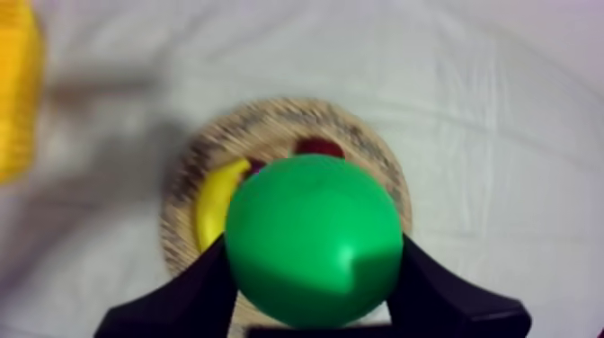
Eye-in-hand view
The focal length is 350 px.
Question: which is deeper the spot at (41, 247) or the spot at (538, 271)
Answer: That would be the spot at (538, 271).

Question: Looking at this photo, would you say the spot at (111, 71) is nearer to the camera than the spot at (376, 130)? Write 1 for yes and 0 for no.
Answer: 1

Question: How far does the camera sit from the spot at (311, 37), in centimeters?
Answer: Maybe 44.3cm.

